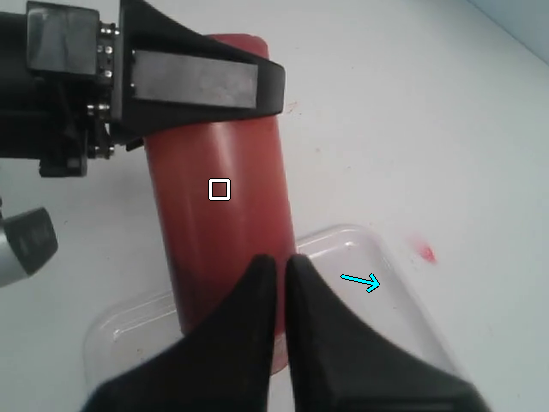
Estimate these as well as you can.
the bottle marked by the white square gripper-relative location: left by 23 millimeters, up by 14 millimeters, forward by 57 millimeters
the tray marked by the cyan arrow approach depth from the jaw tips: 217 millimeters
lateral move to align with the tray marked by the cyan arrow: right by 92 millimeters
